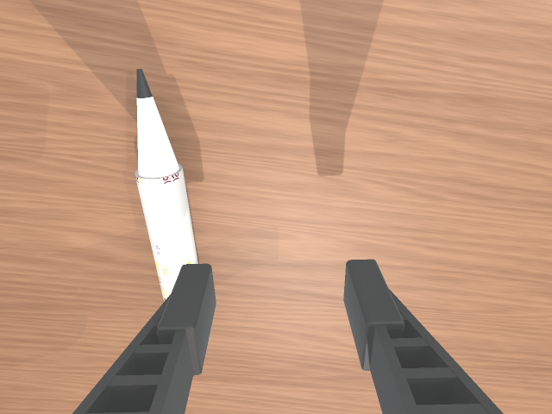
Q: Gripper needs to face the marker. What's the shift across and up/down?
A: Left 45 mm and up 25 mm.
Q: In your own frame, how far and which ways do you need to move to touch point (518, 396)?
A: Right 156 mm, down 130 mm and forward 51 mm.
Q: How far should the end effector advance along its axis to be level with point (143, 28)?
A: 41 mm.
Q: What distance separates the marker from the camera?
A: 139 mm.
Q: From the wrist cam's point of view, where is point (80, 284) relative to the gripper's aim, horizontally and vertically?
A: Left 99 mm and down 33 mm.
